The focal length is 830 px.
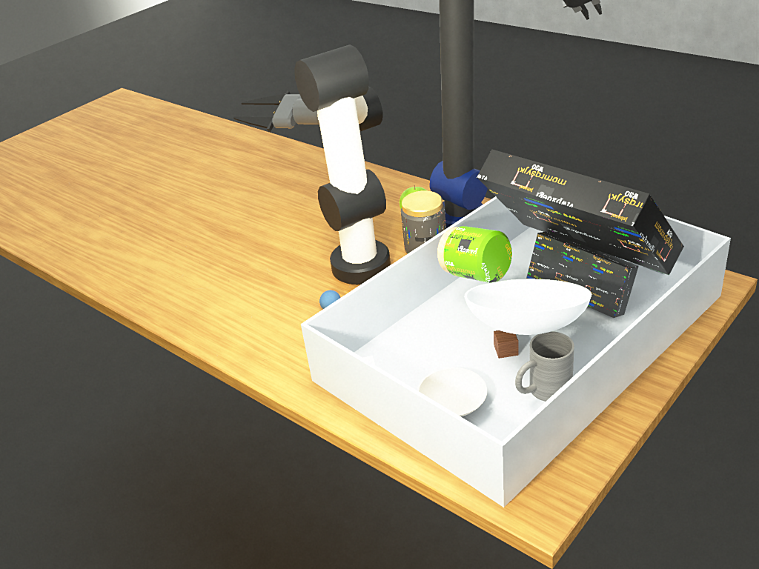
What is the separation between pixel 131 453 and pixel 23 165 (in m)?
0.831

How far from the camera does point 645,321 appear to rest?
1248 mm

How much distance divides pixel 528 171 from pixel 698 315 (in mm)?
384

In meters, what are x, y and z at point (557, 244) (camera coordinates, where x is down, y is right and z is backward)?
(-0.071, 0.311, -1.461)

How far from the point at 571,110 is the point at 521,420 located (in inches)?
111.00

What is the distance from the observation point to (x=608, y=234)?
4.306 feet

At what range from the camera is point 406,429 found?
1.224 metres

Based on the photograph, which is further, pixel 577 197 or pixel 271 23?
pixel 271 23

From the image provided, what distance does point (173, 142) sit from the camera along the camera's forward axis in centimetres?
218.7

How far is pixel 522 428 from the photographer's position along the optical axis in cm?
108.5

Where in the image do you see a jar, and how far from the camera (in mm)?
(475, 253), 1354 mm

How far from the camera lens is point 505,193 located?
139.7 cm

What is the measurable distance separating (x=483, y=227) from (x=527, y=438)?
0.553m

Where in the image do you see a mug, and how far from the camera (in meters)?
(547, 369), 1.241 meters

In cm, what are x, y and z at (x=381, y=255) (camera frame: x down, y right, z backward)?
(-5.6, 0.4, -159.6)

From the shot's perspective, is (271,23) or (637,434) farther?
(271,23)

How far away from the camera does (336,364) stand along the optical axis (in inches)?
50.65

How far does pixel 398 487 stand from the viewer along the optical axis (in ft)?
6.993
